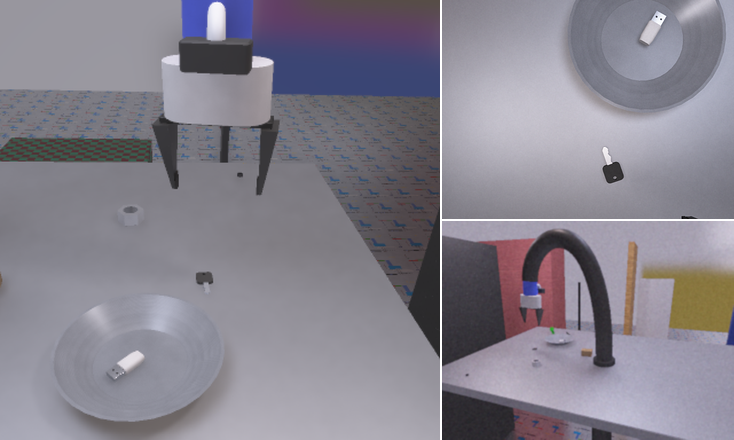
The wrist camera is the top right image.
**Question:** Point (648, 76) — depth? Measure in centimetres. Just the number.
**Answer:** 24.7

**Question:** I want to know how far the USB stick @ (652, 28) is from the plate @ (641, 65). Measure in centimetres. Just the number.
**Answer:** 3.8

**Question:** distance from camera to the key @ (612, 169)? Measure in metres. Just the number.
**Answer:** 0.249

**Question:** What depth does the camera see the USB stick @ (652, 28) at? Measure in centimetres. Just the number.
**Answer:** 23.8

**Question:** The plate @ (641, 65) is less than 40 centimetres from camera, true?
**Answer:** yes

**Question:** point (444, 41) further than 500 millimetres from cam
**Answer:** no

